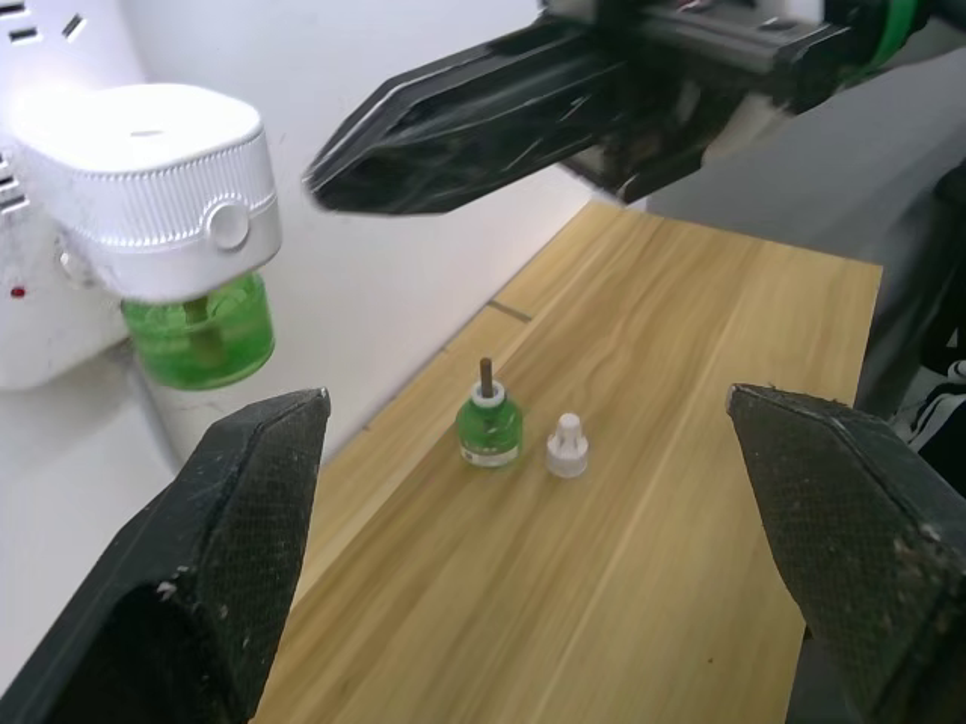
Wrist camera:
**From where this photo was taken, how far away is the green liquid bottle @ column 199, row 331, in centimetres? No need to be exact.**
19 centimetres.

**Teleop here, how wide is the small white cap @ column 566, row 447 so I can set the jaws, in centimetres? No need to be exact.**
3 centimetres.

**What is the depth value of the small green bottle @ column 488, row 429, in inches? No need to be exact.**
15 inches.

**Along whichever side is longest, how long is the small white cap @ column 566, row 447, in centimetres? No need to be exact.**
4 centimetres.

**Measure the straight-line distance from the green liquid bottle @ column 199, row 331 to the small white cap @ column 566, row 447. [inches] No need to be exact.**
10 inches.

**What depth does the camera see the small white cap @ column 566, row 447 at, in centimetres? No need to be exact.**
39 centimetres.

